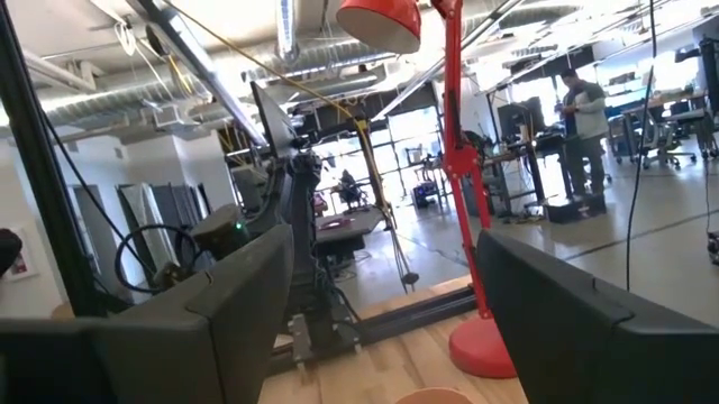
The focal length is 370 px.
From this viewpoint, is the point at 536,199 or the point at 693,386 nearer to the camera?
the point at 693,386

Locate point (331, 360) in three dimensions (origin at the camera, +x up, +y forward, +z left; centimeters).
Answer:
(-28.5, 65.6, 4.5)

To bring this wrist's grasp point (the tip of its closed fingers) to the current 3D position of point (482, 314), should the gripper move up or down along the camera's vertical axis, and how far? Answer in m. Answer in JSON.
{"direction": "down", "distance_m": 0.151}

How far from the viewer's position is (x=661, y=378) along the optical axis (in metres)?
0.050

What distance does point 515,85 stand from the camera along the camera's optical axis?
199.46 inches

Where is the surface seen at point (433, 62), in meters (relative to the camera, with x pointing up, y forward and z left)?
(2.053, 5.282, -1.111)

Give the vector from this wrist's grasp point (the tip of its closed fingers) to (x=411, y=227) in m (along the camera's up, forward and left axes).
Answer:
(-0.326, 5.144, -0.781)

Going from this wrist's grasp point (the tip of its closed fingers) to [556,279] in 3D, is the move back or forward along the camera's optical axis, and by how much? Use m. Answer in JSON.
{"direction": "back", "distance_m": 0.037}

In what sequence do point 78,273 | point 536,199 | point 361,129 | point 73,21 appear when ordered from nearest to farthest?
point 78,273 → point 361,129 → point 73,21 → point 536,199

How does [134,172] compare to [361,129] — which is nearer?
[361,129]

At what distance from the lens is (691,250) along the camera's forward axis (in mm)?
2509

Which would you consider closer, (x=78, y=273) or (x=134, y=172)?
(x=78, y=273)

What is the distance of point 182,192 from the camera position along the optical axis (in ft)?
17.134

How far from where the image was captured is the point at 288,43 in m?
3.717

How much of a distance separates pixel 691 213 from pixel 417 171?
10.087ft

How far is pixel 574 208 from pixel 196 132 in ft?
16.423

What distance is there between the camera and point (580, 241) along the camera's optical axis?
3267 millimetres

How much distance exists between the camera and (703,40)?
2015 millimetres

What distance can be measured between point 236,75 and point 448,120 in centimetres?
435.1

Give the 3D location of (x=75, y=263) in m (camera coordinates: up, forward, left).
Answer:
(-0.097, 0.586, 0.456)

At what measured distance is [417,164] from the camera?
5384mm

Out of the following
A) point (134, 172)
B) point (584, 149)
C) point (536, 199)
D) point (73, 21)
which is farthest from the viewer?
point (134, 172)

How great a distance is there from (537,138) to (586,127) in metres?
0.529

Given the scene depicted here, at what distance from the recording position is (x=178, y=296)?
6.4 centimetres

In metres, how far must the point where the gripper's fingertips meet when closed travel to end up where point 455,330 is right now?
0.544

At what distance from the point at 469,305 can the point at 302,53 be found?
4046 millimetres

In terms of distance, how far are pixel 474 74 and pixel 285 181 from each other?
5218 millimetres
